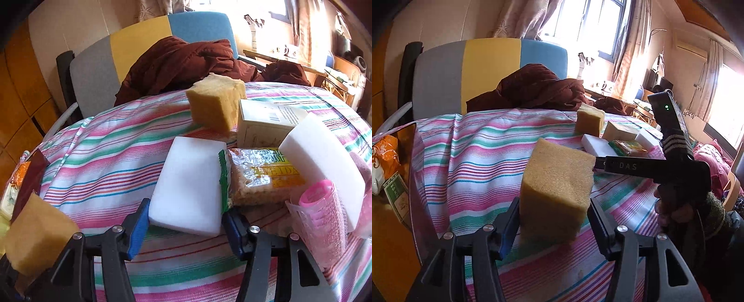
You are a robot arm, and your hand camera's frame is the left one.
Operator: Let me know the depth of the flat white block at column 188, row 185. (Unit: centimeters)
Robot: 12.0
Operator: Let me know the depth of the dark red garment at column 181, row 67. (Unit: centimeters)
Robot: 25.0
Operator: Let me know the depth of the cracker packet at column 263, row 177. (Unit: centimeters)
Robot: 9.5
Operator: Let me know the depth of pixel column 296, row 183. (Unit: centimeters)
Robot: 8.3
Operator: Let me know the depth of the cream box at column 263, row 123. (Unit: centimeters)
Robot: 11.6
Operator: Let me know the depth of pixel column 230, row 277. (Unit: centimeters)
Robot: 8.0
